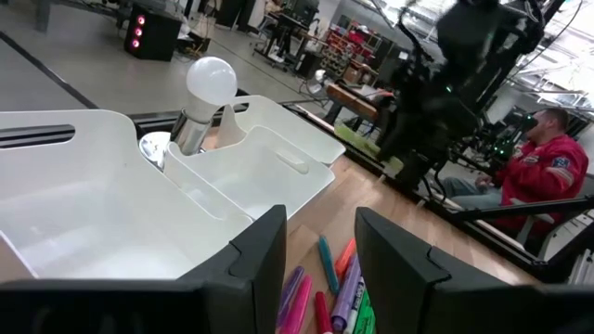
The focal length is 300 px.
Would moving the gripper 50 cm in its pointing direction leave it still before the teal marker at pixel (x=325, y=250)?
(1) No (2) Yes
(1)
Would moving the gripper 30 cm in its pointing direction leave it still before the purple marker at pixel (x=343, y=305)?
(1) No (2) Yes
(1)
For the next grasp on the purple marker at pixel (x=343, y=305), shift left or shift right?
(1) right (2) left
(1)
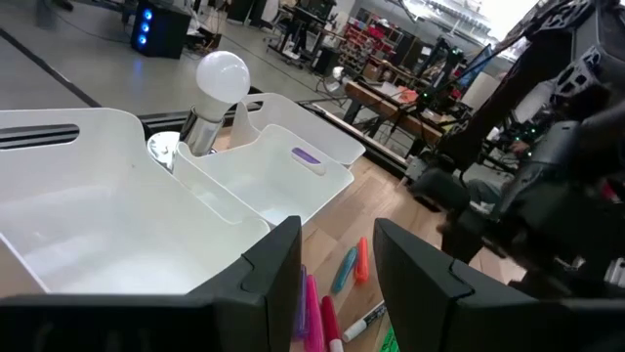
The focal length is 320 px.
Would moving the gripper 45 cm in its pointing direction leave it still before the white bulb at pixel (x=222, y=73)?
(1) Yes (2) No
(2)
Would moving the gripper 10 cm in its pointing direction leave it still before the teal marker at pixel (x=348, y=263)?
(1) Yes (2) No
(1)
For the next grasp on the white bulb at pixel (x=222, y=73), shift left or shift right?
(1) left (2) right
(1)
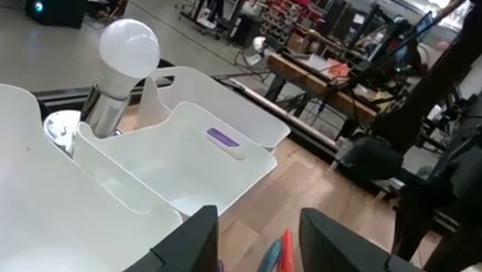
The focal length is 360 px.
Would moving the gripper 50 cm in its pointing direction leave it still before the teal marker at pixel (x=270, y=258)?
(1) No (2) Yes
(1)
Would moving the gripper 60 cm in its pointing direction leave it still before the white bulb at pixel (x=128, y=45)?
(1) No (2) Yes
(1)
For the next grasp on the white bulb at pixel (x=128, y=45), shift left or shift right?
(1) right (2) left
(2)
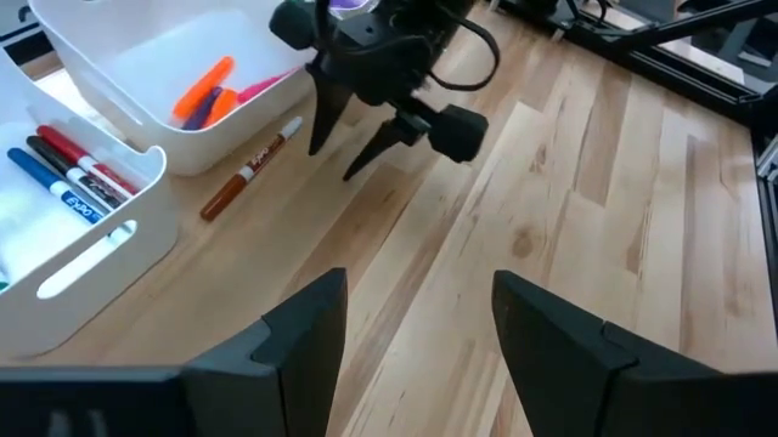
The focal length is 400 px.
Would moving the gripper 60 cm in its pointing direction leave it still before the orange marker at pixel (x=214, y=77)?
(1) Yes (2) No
(2)
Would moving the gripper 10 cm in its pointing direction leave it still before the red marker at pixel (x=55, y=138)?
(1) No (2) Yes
(2)
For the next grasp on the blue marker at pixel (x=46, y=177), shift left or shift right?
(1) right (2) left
(2)
